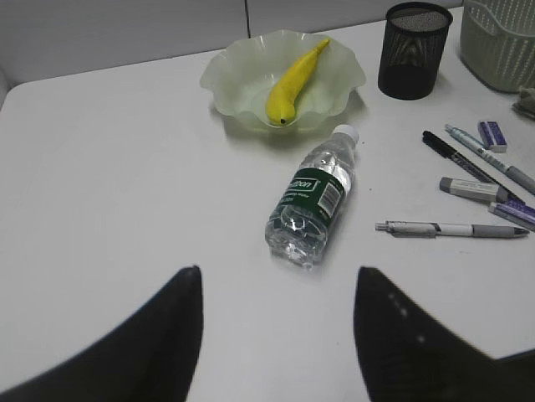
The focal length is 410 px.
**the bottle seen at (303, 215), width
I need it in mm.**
55

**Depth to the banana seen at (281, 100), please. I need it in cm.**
49.3

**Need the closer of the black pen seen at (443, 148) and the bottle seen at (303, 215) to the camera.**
bottle

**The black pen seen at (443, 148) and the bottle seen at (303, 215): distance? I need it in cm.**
21.9

